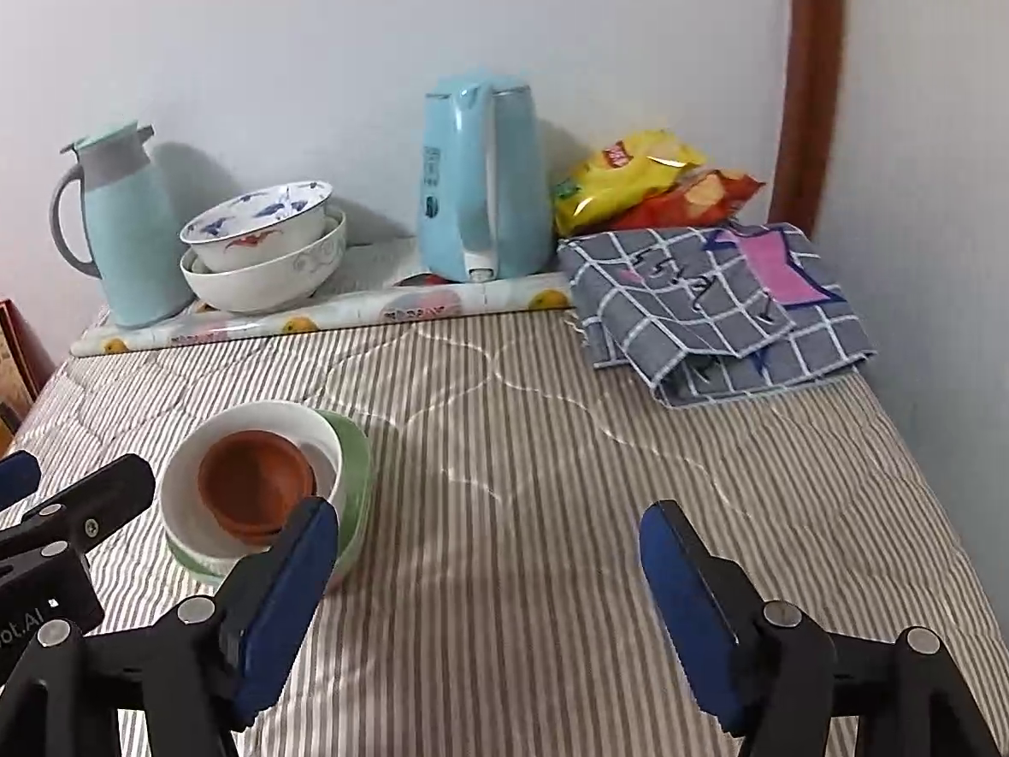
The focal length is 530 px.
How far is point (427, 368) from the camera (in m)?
0.465
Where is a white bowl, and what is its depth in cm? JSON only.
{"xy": [267, 286], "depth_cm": 48.7}
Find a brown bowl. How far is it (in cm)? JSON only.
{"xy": [253, 476], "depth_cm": 30.6}
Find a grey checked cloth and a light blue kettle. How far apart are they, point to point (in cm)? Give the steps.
Grey checked cloth: at (718, 314), depth ≈ 44.3 cm
Light blue kettle: at (486, 194), depth ≈ 43.3 cm
Offset across the image ≈ 23.2 cm
Depth offset = 44.3 − 43.3 = 1.0 cm
Total distance = √(offset across the image² + depth offset²) = √(23.2² + 1.0²) = 23.2 cm
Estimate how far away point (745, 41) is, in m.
0.522
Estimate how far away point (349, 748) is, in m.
0.227
